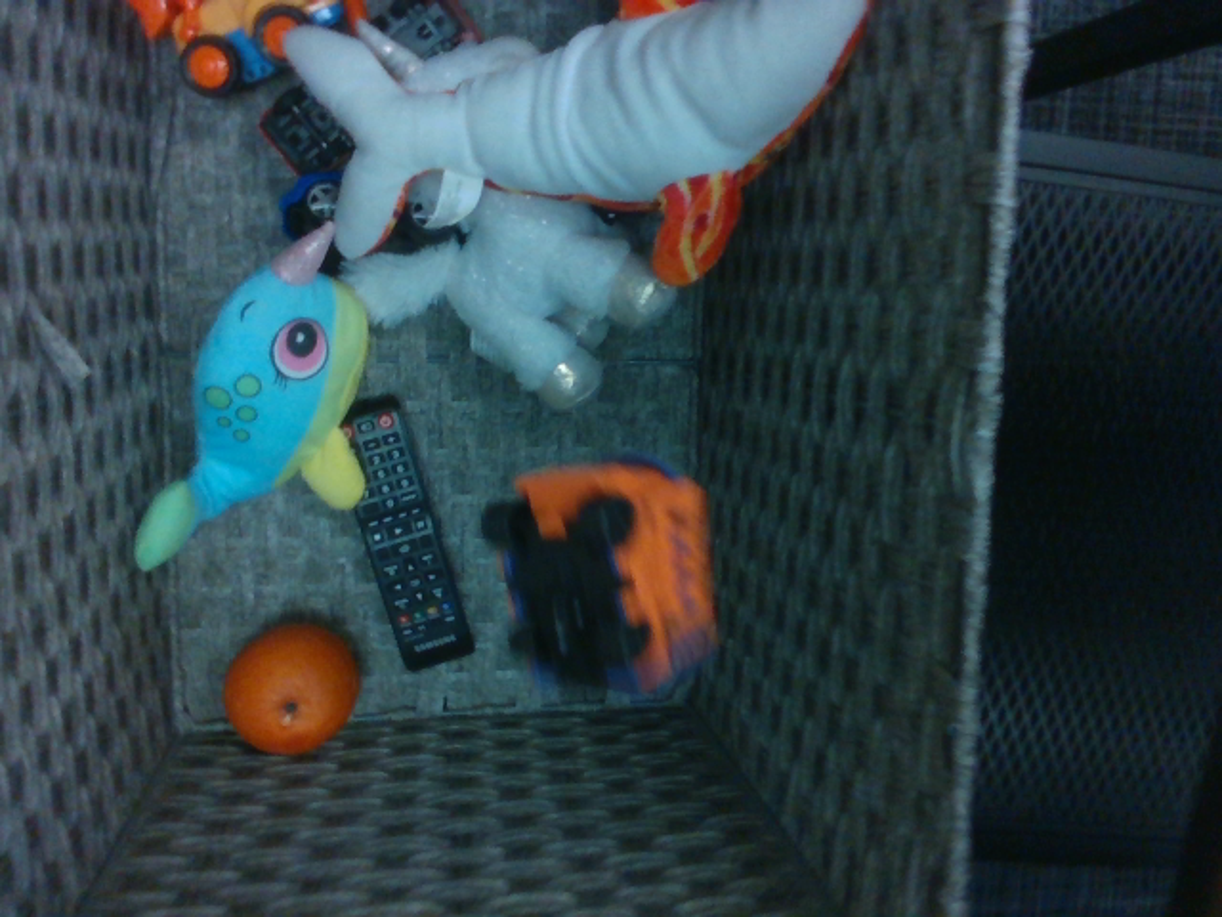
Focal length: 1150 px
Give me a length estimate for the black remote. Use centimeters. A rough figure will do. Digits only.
16
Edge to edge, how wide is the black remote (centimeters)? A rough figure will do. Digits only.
4
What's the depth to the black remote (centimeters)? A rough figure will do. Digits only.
66
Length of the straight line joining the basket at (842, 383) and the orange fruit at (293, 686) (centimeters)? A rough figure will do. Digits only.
34
